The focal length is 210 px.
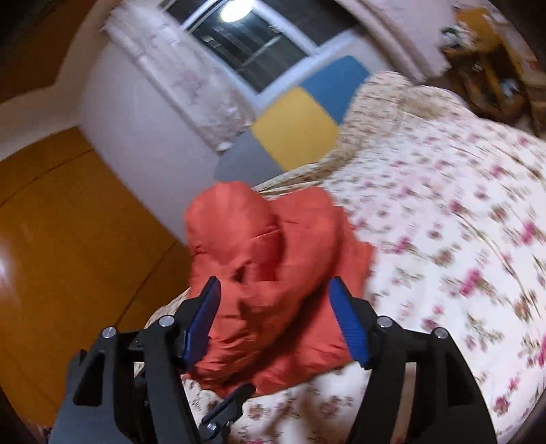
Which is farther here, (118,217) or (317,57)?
(118,217)

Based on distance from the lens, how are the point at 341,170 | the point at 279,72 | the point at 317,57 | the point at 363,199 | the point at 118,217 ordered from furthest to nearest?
1. the point at 118,217
2. the point at 279,72
3. the point at 317,57
4. the point at 341,170
5. the point at 363,199

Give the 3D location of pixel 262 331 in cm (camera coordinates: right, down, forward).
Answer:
(-0.8, 9.1, 17.8)

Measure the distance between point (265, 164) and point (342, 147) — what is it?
0.435 metres

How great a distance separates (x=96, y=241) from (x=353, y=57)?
2.224 meters

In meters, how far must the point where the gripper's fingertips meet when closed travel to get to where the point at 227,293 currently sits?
0.063

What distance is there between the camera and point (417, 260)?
0.216 m

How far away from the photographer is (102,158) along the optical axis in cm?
165.3

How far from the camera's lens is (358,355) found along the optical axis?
0.071m

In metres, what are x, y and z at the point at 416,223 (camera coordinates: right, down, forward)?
(0.209, -0.010, 0.256)

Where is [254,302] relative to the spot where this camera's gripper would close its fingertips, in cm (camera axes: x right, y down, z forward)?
(-1.6, 2.3, 4.1)

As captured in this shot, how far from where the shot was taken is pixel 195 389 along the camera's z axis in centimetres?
31.5

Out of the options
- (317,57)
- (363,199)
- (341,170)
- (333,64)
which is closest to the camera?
(363,199)

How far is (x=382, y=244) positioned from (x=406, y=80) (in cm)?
101.1

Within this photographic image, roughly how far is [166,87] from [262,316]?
1586 millimetres

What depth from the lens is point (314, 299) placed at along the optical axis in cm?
22.0

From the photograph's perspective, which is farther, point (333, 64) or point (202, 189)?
point (202, 189)

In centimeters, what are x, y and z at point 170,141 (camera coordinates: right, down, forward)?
(-81.3, -71.0, 147.4)

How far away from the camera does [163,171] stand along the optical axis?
5.390 ft

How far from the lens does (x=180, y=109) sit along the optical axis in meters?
1.190

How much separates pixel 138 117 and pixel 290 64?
1.314m

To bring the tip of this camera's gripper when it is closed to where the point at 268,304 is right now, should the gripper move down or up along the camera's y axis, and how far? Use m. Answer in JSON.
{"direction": "down", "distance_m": 0.025}

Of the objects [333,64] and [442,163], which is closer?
[442,163]

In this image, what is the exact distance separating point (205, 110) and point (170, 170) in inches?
26.34

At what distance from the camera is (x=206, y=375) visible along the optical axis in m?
0.186

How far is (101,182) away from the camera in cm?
154.5

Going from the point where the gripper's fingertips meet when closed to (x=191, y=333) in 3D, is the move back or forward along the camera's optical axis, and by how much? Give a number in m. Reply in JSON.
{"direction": "back", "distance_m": 0.055}
